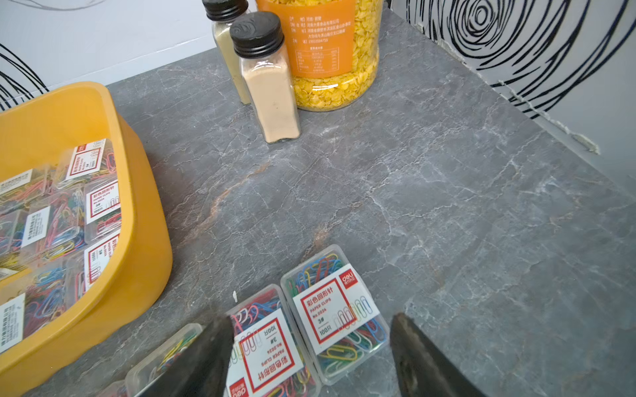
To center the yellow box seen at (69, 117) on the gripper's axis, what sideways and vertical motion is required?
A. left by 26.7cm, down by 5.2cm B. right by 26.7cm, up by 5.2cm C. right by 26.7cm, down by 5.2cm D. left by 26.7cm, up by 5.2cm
D
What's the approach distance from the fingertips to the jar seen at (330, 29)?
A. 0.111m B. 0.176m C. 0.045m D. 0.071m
B
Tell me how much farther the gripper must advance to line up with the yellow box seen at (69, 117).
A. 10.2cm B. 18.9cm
B
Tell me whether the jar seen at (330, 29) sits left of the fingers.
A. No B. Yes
A
